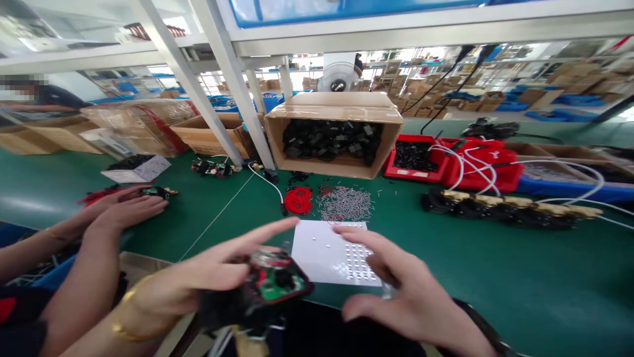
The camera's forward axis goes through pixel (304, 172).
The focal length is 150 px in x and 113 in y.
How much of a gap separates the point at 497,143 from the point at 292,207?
72.4 cm

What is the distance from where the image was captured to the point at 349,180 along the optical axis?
0.561 m

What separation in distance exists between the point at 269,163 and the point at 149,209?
39.1cm

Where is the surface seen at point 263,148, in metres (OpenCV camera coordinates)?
(-0.139, -0.108, 0.524)

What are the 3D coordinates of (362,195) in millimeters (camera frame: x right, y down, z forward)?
(187, 99, 494)

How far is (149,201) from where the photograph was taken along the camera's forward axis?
0.438 m

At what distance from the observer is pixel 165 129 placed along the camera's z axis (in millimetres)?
688

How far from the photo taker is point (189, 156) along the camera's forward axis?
0.775 m

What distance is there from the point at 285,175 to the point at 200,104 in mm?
384

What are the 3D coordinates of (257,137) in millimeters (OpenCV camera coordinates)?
(-147, -144, 481)

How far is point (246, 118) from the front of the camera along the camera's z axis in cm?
42.3

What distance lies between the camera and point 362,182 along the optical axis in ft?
1.793

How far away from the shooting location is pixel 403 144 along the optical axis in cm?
62.3

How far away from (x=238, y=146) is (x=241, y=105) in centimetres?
27.3

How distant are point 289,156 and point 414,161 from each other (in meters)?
0.476

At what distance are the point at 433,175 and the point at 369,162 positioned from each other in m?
0.205

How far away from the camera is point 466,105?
4.085 m

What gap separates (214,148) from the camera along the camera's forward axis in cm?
74.1
